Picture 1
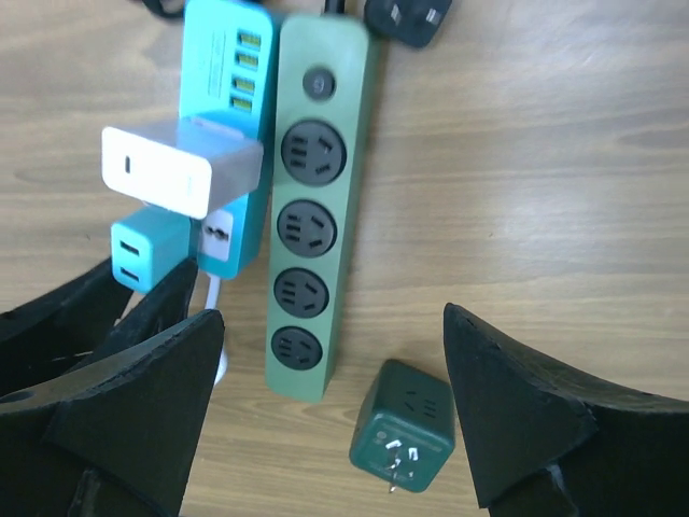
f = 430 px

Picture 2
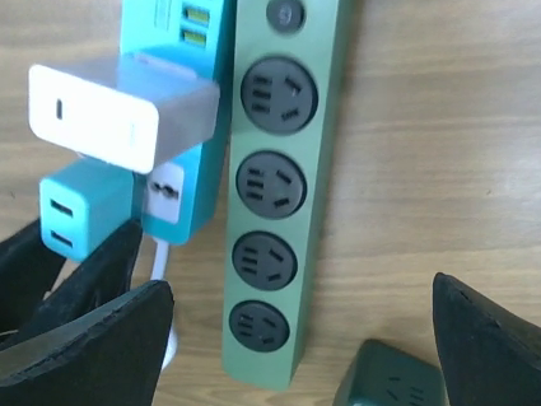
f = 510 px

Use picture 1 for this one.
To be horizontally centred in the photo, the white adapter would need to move right.
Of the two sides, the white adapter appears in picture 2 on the left.
